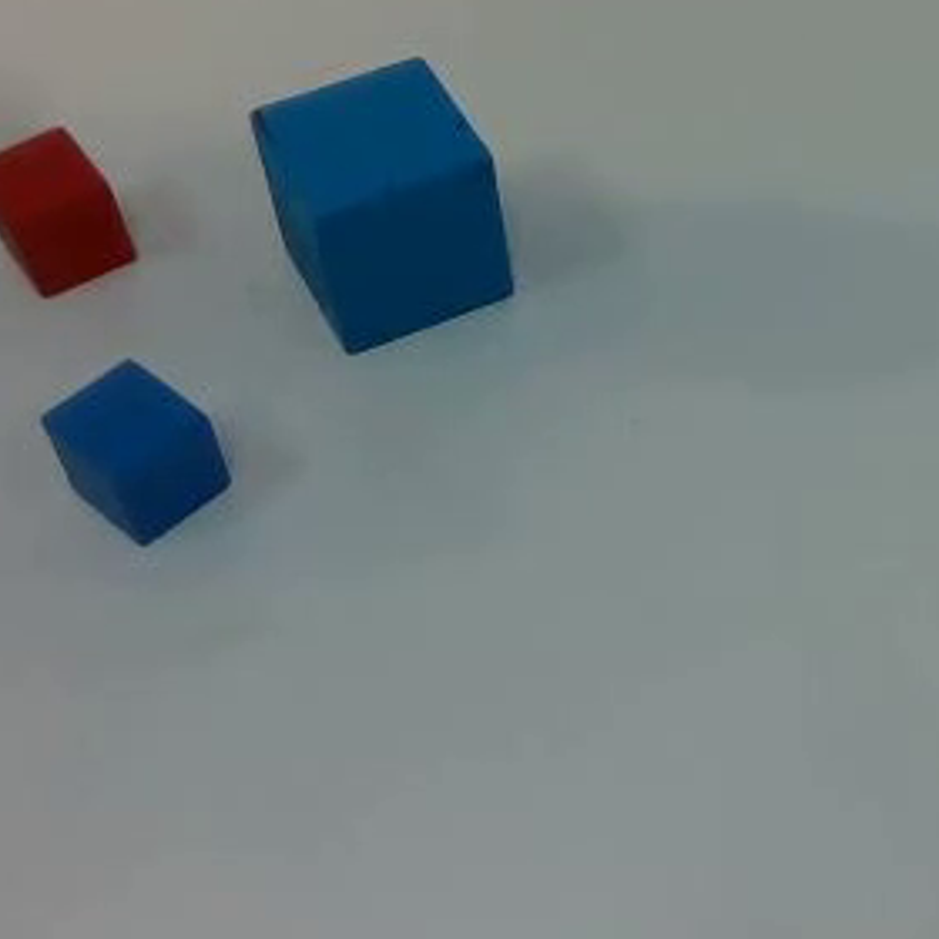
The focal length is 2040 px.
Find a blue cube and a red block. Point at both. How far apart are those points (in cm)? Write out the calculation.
Blue cube: at (380, 172), depth ≈ 51.8 cm
Red block: at (51, 202), depth ≈ 55.1 cm
Offset across the image ≈ 9.3 cm
Depth offset = 55.1 - 51.8 = 3.3 cm
Total distance = √(offset across the image² + depth offset²) = √(9.3² + 3.3²) = 9.9 cm
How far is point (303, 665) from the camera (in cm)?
48.2
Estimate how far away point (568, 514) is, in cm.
51.2
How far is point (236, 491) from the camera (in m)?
0.519
